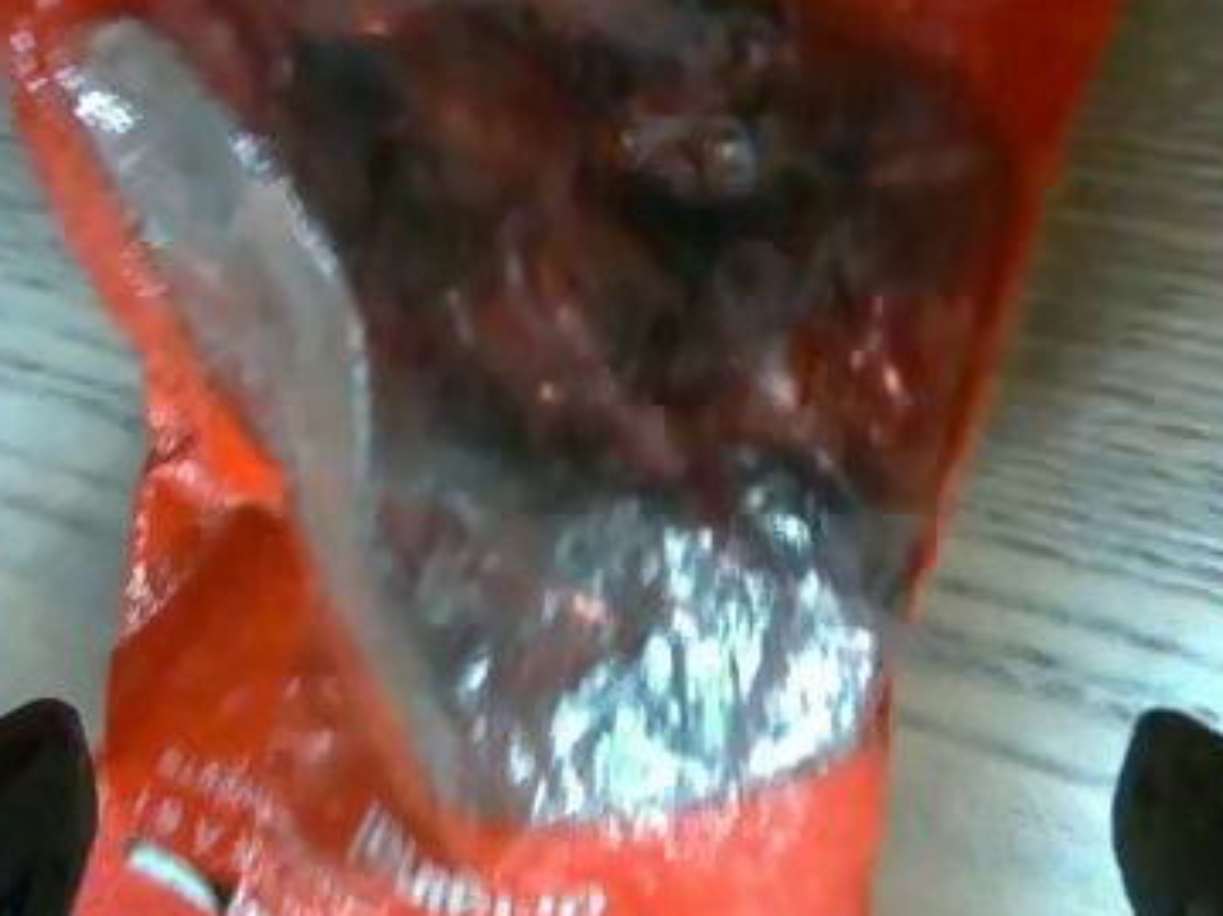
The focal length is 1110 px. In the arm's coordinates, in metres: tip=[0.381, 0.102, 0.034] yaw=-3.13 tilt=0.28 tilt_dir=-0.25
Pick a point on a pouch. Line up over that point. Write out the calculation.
Pouch: pixel (539, 335)
Spot straight below the gripper: (621, 709)
Error right in the image ≈ -0.009 m
Error up in the image ≈ 0.035 m
Image right, in the arm's axes = (cos(yaw), sin(yaw)) = (cos(-3.13), sin(-3.13)) = (-1.000, -0.012)
Image up, in the arm's axes = (-sin(yaw), cos(yaw)) = (0.012, -1.000)
Move = error right × image right + error up × image up = -0.009 × (-1.000, -0.012) + 0.035 × (0.012, -1.000) = (0.009, -0.035) m
Goal = tip + move = (0.381, 0.102) + (0.009, -0.035) = (0.390, 0.067) m
Length of the move = √(0.009² + (-0.035)²) = 0.036 m
Lined up before moving (within 0.02 m)? 0.036 ≥ 0.02, so no
